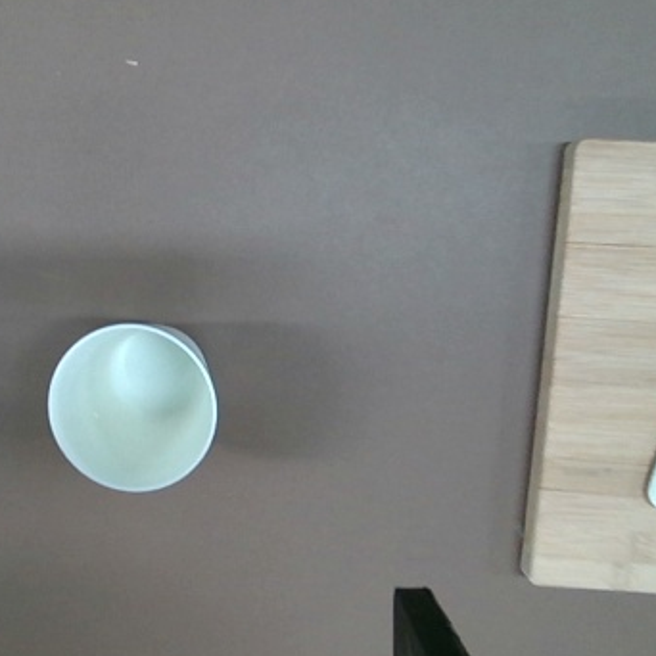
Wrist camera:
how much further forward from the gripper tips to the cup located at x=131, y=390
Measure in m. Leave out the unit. 0.247
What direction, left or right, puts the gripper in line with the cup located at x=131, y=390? left
